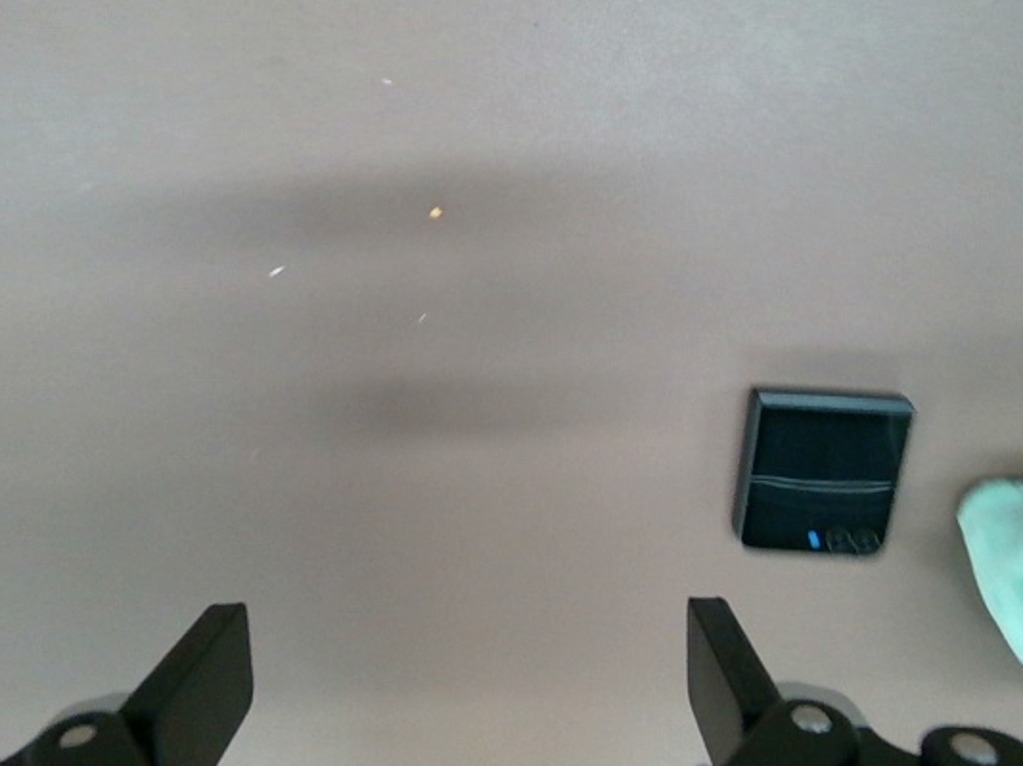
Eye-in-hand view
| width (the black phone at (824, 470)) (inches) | 2.9 |
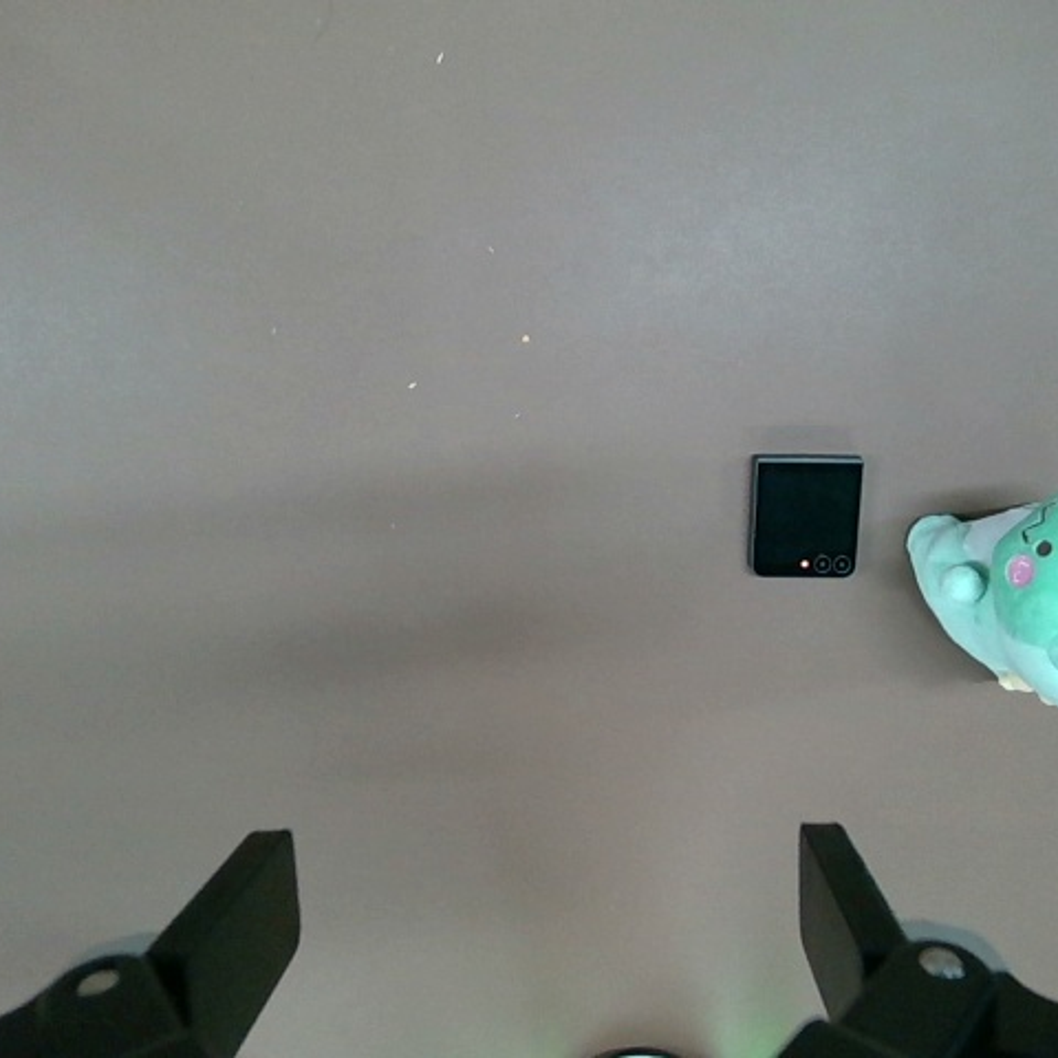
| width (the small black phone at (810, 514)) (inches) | 2.9 |
